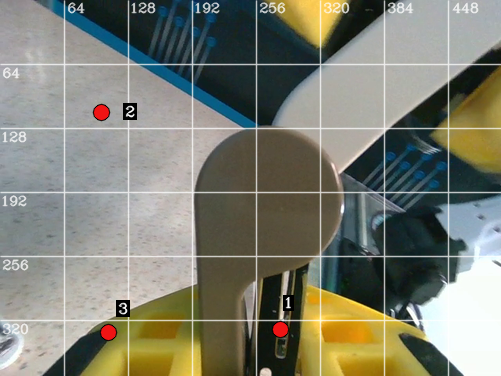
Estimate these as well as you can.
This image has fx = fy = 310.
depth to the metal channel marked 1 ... 65 millimetres.
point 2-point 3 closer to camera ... Point 3.
